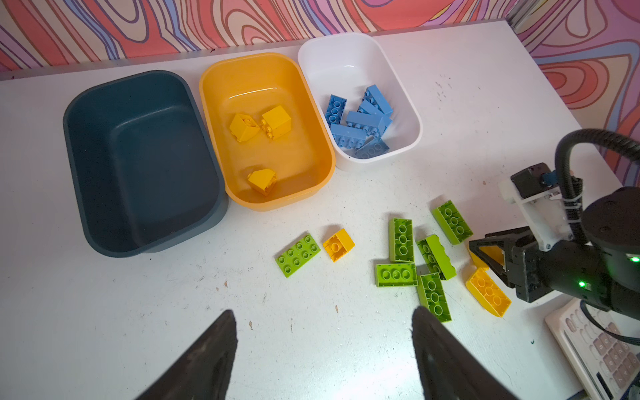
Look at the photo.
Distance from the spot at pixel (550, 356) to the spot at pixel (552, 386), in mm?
~37 mm.

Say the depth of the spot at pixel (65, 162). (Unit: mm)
~349 mm.

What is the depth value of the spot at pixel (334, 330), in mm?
~322 mm.

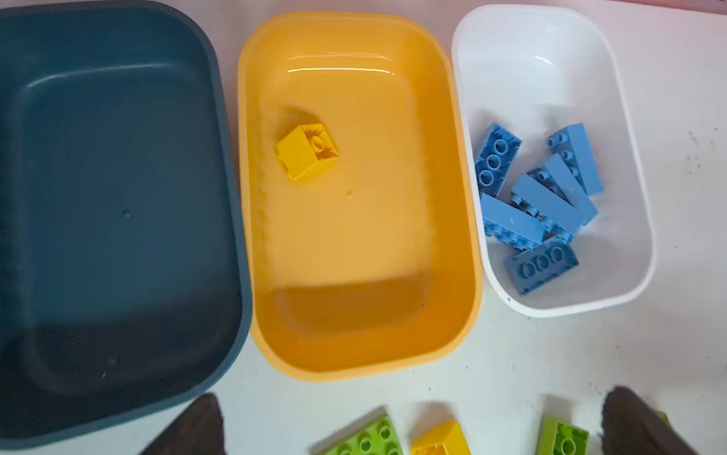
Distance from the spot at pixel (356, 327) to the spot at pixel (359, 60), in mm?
~211 mm.

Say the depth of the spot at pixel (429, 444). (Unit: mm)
~354 mm.

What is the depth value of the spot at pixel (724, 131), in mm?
~466 mm.

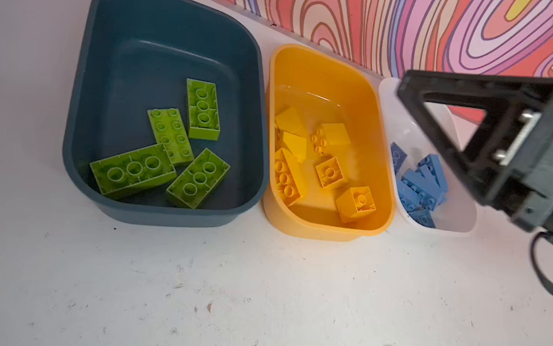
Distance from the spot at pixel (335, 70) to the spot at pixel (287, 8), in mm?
~158 mm.

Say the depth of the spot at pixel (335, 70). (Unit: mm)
~467 mm.

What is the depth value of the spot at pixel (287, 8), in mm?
~557 mm.

